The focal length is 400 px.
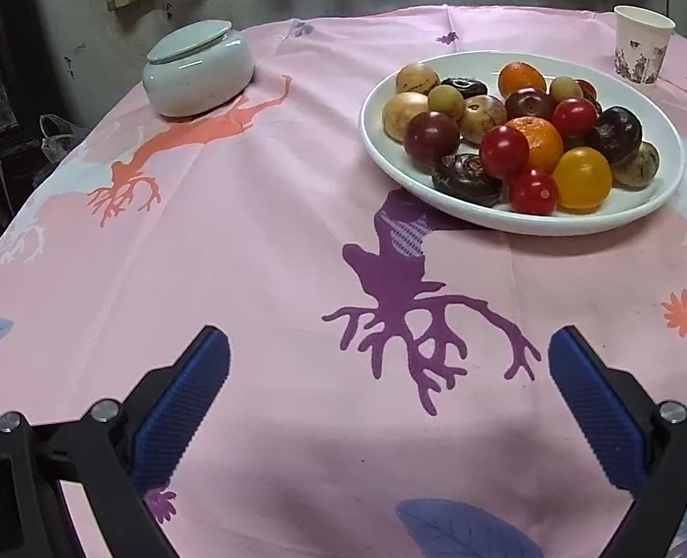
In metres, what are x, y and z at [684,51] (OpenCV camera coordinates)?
(0.486, -0.306, 0.333)

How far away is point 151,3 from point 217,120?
3.006ft

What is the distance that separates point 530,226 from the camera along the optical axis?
7.39 inches

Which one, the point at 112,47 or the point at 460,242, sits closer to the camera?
the point at 460,242

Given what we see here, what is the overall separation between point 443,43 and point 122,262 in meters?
0.420

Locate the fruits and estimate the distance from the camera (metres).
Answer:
(517,141), 0.200 metres

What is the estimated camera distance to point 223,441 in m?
0.178

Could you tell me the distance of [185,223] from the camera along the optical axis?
0.916 feet

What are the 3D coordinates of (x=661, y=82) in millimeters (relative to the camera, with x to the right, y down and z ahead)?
(360, -210, 299)

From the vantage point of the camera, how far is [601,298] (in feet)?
0.603

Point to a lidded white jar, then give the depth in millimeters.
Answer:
(198, 71), 360 millimeters

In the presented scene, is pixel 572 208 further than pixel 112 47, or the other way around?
pixel 112 47

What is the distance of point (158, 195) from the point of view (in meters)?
0.307

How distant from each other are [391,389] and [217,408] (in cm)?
8.7

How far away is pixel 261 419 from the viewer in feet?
0.600

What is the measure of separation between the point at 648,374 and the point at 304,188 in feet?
0.817

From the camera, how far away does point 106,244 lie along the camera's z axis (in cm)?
27.8

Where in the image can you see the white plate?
(662,184)

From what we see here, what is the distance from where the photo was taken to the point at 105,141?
15.25 inches

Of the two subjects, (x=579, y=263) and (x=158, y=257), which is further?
(x=158, y=257)
